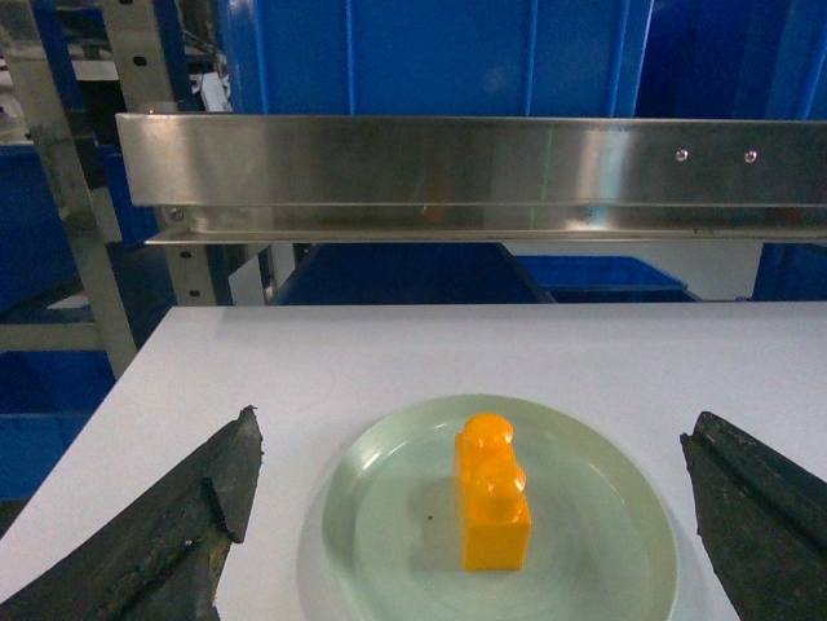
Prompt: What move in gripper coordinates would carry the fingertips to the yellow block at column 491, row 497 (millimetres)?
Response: right by 22 mm; down by 125 mm; forward by 95 mm

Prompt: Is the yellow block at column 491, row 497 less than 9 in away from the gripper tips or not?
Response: yep

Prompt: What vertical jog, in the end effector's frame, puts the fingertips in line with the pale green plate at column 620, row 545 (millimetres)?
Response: down by 171 mm

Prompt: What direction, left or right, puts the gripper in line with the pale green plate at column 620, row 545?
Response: right

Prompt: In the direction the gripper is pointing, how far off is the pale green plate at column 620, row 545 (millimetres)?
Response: ~102 mm

